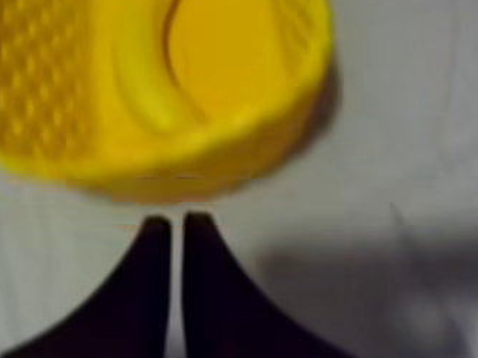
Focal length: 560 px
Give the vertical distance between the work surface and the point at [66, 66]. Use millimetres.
30 mm
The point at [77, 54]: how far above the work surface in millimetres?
19 mm
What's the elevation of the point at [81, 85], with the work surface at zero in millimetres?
15 mm
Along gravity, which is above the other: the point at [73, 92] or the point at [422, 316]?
The point at [73, 92]
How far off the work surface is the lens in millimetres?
310 mm
